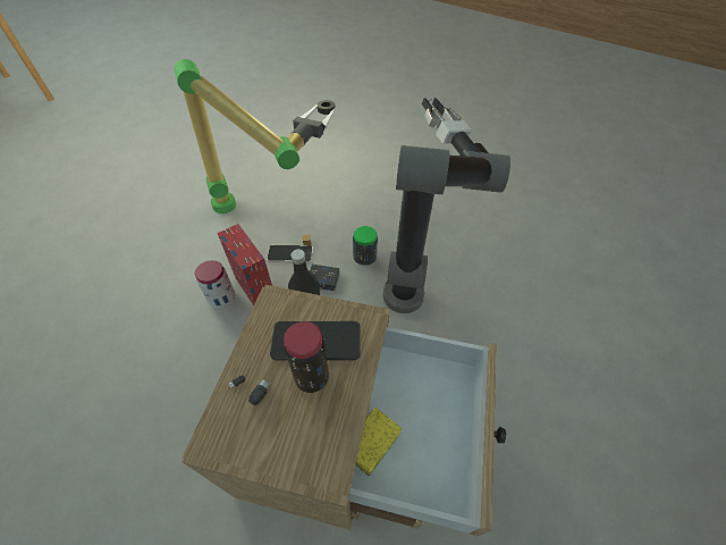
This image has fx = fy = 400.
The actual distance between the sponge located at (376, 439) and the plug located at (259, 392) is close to 21.8 centimetres.
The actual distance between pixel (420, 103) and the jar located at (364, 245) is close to 99.6 centimetres.
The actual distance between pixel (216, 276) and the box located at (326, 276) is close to 31.1 centimetres.
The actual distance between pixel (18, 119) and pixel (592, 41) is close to 292.3 centimetres.
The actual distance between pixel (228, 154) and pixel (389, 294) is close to 93.2 centimetres.
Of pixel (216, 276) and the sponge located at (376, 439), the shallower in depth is the sponge located at (376, 439).
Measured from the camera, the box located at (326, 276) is 120.2 centimetres away.
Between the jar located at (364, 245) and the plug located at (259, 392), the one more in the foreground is the plug.
